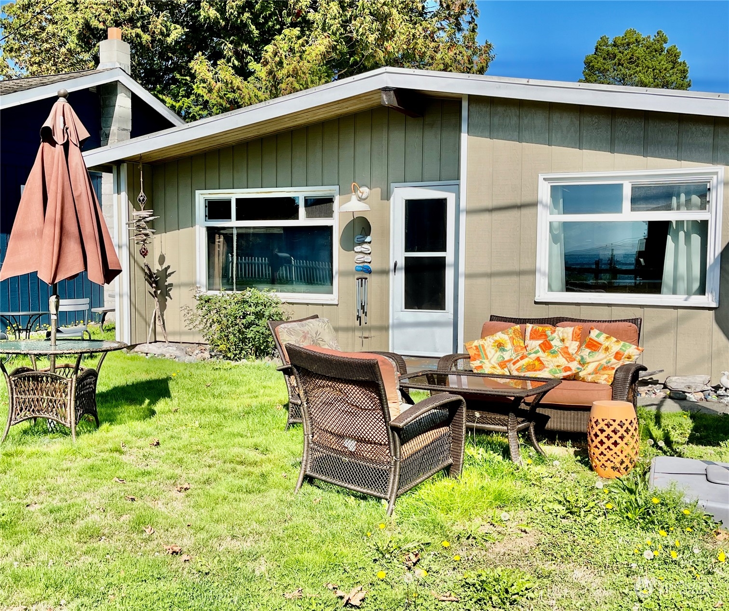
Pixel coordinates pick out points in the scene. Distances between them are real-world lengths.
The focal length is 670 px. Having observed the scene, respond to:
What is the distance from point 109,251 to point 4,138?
6221 mm

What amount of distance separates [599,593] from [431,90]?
555 cm

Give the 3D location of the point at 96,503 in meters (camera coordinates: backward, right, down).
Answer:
(-3.73, -1.50, 1.11)

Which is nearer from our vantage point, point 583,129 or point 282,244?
point 583,129

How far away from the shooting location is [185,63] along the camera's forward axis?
64.5 feet

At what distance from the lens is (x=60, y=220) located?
4.88m

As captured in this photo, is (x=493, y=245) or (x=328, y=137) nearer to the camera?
(x=493, y=245)

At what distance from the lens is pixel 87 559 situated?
307 cm

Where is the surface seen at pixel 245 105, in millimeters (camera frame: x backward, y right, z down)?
(-16469, -2941, -4957)

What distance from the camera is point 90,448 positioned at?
4.72m

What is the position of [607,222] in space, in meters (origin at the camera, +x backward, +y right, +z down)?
(-6.70, 2.45, -0.84)

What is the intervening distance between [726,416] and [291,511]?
13.3ft

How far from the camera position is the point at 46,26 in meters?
19.9

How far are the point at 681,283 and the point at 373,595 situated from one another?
5027 millimetres

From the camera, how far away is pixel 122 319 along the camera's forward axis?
9.30 m

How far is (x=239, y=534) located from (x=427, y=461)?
111cm

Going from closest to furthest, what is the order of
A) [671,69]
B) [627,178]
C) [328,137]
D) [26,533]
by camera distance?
1. [26,533]
2. [627,178]
3. [328,137]
4. [671,69]

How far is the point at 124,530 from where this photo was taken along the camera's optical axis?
11.1 ft

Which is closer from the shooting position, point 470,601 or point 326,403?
point 470,601

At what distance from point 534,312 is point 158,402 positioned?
3.80m

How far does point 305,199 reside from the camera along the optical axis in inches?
344

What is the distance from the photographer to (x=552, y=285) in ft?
22.7

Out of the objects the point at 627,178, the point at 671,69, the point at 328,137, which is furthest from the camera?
the point at 671,69
